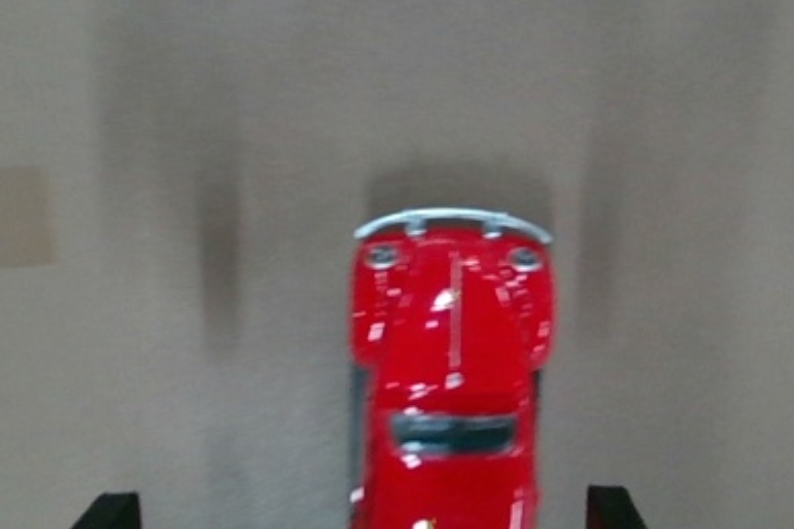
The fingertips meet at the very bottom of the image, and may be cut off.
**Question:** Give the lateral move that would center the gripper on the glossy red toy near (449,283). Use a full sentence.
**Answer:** Measured left/right from the fingertips, the glossy red toy near (449,283) sits 1.7 centimetres to the right.

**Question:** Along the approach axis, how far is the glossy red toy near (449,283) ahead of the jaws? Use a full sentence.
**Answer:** Ignoring sideways offset, the glossy red toy near (449,283) is ahead of the fingertips along the approach axis by 0.6 centimetres.

